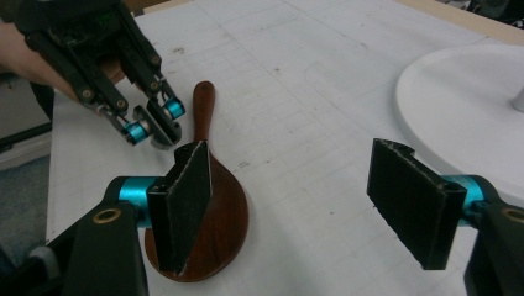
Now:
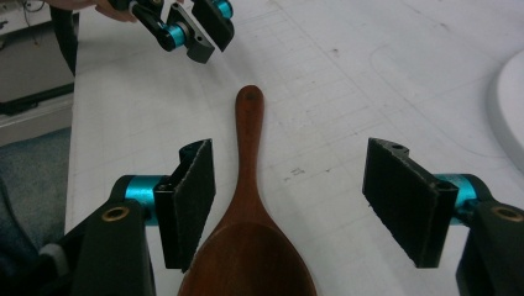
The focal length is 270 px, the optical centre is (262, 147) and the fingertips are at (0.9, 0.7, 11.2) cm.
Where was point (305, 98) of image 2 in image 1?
[251, 108]
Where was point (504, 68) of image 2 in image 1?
[402, 73]
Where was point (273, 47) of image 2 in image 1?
[226, 70]
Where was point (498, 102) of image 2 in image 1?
[397, 99]
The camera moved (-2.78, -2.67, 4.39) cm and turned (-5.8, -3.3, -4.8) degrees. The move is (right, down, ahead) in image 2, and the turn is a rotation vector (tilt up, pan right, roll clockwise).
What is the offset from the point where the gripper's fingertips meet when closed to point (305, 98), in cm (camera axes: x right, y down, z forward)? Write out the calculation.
Same point in image 1: (251, 108)
Lens distortion: small
Without the rotation = (251, 108) rotated by (5.8, 3.3, 4.8) degrees = (271, 79)
Disparity in x = 271 - 305 = -34 px
Pixels from centre = 271 - 262 = 9 px
Depth = (focal length * move right - pixels from centre * move ahead) / disparity = (270 * (-2.78) - 9 * 4.39) / (-34) = (-750.6 - 39.51) / (-34) = -790.11 / (-34) = 23.2 cm
Right of the camera = (x - centre x) * depth / focal length = (305 - 262) * 23.2 / 270 = 3.7 cm
Down from the camera = (y - centre y) * depth / focal length = (98 - 147) * 23.2 / 270 = -4.2 cm
Offset = (right, down, depth) - fingertips = (3.7, -4.2, 23.2) - (0.9, 0.7, 11.2) = (2.8, -4.9, 12.0) cm
Between the fingers? no
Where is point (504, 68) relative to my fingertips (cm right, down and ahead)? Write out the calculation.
Same point in image 1: (402, 73)
Lens distortion: small
Without the rotation = (402, 73) rotated by (5.8, 3.3, 4.8) degrees = (435, 53)
Disparity in x = 435 - 504 = -69 px
Pixels from centre = 435 - 262 = 173 px
Depth = (focal length * move right - pixels from centre * move ahead) / disparity = (270 * (-2.78) - 173 * 4.39) / (-69) = (-750.6 - 759.47) / (-69) = -1510.07 / (-69) = 21.9 cm
Right of the camera: about 19.9 cm
Down from the camera: about -6.5 cm
Offset = (right, down, depth) - fingertips = (19.9, -6.5, 21.9) - (0.9, 0.7, 11.2) = (19.0, -7.2, 10.7) cm
Between the fingers? no
